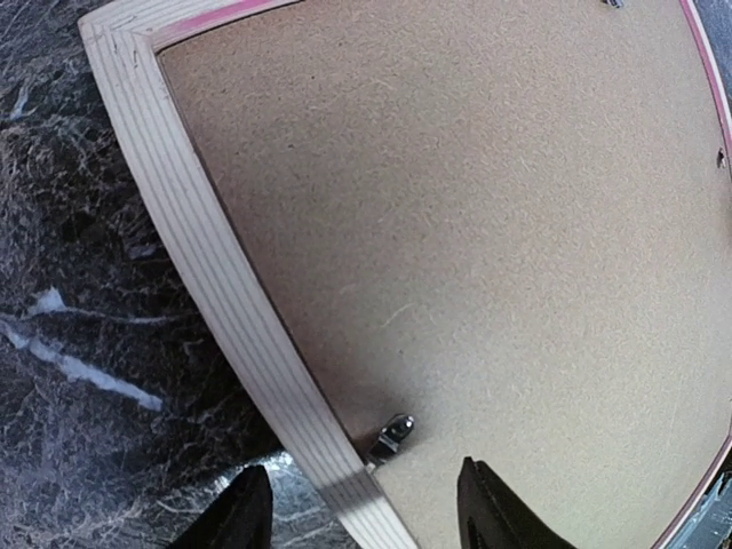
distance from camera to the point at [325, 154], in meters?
~0.102 m
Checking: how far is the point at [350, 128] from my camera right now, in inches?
~4.0 in
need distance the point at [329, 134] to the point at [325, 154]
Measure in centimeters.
~0.6 cm
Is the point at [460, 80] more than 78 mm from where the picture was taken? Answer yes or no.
yes
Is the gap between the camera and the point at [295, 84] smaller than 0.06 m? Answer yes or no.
no
